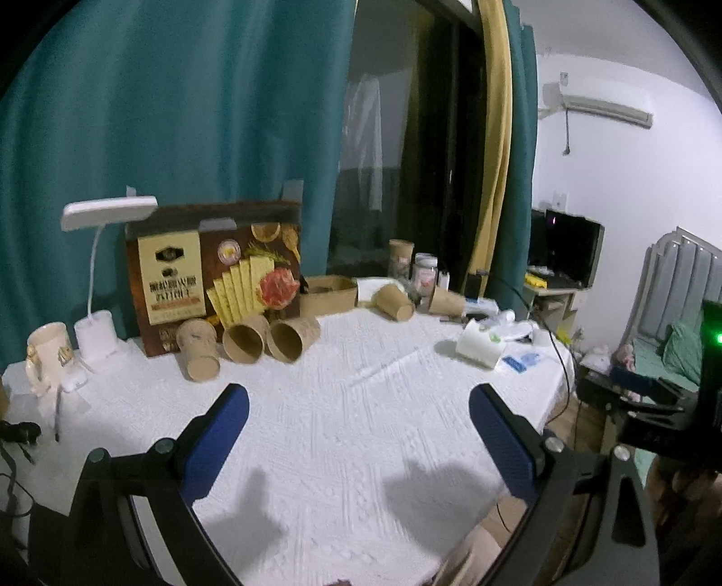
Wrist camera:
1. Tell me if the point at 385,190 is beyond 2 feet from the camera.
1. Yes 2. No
1
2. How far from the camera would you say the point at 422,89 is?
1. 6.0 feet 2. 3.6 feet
2
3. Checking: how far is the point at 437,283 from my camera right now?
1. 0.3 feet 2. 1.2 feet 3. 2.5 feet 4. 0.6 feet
3
